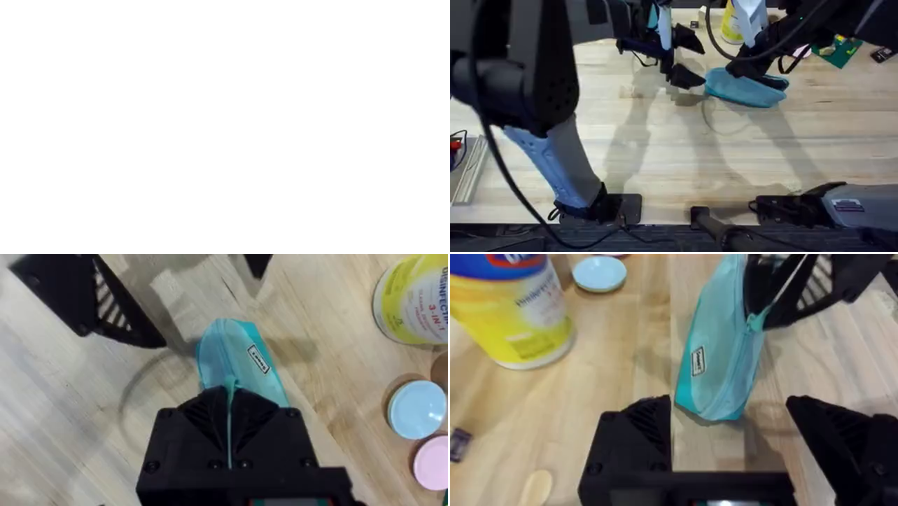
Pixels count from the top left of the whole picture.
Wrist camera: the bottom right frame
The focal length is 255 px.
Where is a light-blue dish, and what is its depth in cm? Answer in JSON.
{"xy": [599, 274], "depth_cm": 39.4}
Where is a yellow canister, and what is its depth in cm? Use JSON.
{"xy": [507, 311], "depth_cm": 23.3}
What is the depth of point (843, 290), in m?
0.165
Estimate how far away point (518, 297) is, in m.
0.230
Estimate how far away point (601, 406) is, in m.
0.291
